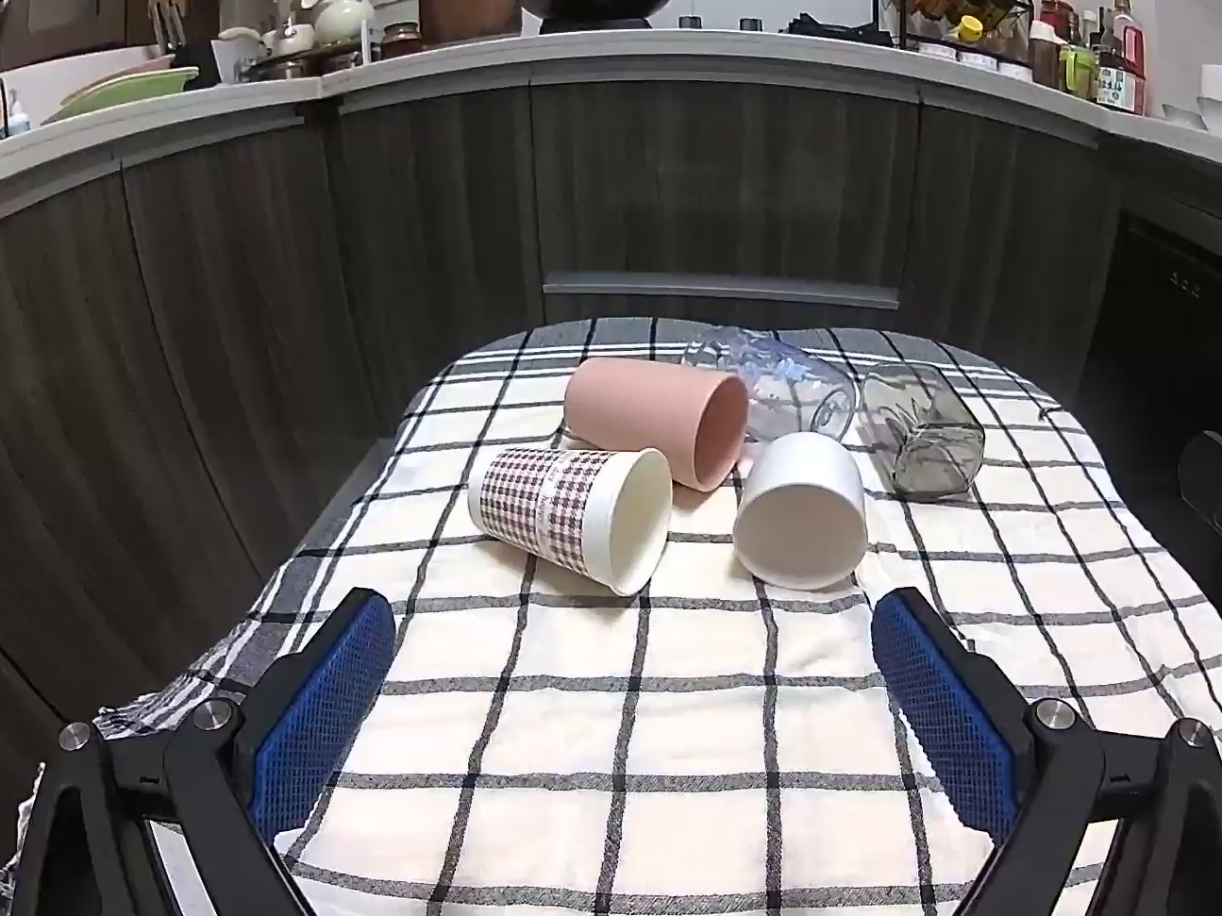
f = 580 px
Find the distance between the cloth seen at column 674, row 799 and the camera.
7.4 in
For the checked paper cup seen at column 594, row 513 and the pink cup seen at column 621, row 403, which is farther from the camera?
the pink cup
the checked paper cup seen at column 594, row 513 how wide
2.2 in
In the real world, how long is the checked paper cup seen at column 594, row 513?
4.1 in
